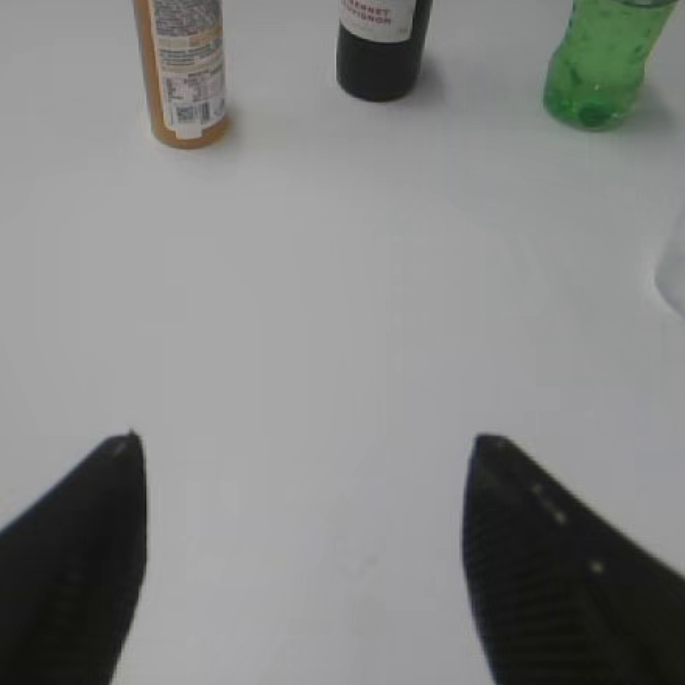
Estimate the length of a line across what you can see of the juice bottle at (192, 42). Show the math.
Actual size ~ 5.0 cm
Endpoints: (139, 44), (223, 41)
Apparent size = sqrt((223 - 139)**2 + (44 - 41)**2) = 84 px
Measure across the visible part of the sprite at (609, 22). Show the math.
Actual size ~ 5.4 cm
Endpoints: (572, 9), (657, 39)
Apparent size = sqrt((657 - 572)**2 + (39 - 9)**2) = 90 px
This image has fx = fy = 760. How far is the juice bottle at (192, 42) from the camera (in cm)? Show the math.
Depth = focal length * actual size / apparent size = 760 * 5.0 / 84 = 45.2 cm
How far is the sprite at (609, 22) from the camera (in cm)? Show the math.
Depth = focal length * actual size / apparent size = 760 * 5.4 / 90 = 45.6 cm
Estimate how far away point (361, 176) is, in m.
0.497
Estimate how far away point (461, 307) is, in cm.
43.0
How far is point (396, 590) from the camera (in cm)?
33.1
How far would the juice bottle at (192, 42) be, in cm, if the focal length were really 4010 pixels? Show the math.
Depth = focal length * actual size / apparent size = 4010 * 5.0 / 84 = 238.7 cm
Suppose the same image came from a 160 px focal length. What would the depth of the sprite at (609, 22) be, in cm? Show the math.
Depth = focal length * actual size / apparent size = 160 * 5.4 / 90 = 9.6 cm
